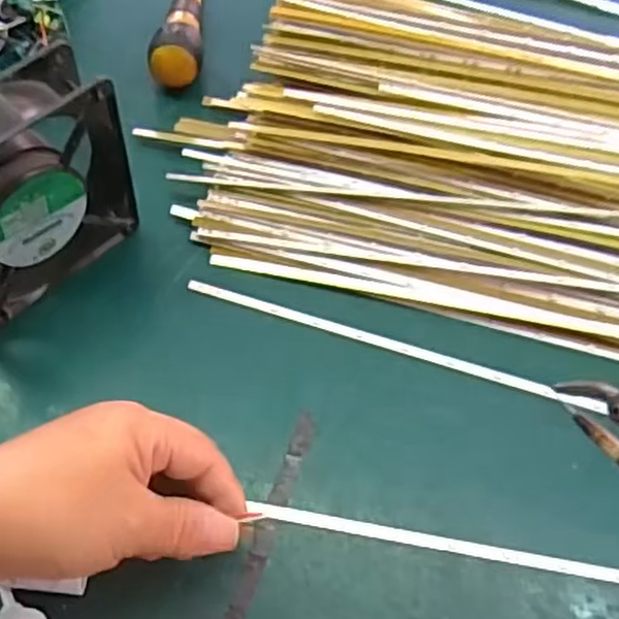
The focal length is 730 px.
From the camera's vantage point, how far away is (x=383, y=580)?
1.142ft

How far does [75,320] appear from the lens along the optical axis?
1.363 ft

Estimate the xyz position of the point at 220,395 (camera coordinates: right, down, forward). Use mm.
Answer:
(-49, 47, 394)

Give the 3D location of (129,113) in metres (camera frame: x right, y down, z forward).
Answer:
(-0.127, -0.136, 0.506)

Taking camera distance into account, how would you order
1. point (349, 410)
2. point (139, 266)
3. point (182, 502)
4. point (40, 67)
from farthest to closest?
point (139, 266) > point (349, 410) > point (40, 67) > point (182, 502)

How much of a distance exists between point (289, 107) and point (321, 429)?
0.192 m

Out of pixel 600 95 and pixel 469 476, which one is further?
pixel 600 95

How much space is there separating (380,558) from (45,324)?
0.224 meters

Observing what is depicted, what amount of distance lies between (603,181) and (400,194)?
0.109 metres

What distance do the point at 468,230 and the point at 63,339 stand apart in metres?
0.240

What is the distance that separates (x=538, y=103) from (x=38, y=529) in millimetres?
370

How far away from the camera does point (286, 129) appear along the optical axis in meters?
0.463

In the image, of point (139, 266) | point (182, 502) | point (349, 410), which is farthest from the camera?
point (139, 266)

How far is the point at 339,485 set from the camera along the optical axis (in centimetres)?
37.4

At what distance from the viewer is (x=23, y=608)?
0.315 m

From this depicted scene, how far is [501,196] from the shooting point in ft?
1.454

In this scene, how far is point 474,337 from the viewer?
0.424m

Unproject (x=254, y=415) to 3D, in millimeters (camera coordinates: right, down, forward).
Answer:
(-30, 57, 388)

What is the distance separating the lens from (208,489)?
0.312 m

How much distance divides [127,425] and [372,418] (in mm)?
152

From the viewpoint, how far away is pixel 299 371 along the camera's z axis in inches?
15.84

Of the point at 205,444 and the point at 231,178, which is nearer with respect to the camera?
the point at 205,444
